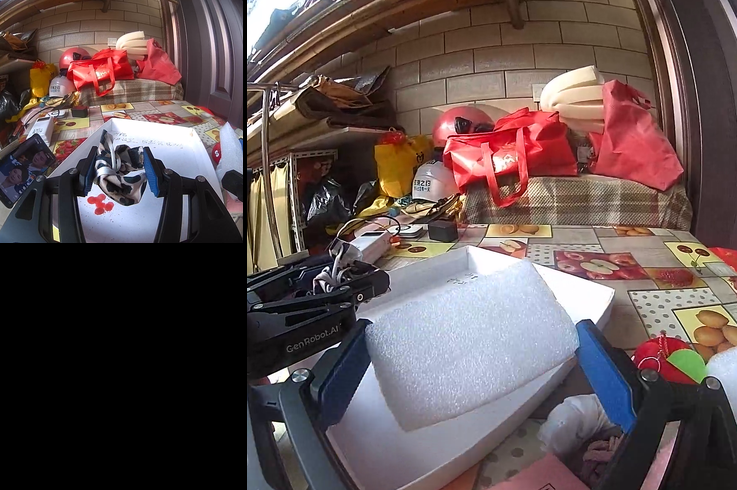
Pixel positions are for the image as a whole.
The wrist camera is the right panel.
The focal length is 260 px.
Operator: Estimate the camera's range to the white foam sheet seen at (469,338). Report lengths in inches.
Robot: Roughly 4.1 in from the viewpoint.
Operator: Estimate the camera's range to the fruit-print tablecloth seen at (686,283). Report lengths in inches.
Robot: Roughly 12.9 in from the viewpoint.
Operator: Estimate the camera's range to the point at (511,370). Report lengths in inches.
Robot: Roughly 3.9 in from the viewpoint.
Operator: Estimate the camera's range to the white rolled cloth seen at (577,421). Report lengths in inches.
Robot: Roughly 4.7 in from the viewpoint.
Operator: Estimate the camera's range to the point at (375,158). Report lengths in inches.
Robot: Roughly 34.4 in from the viewpoint.
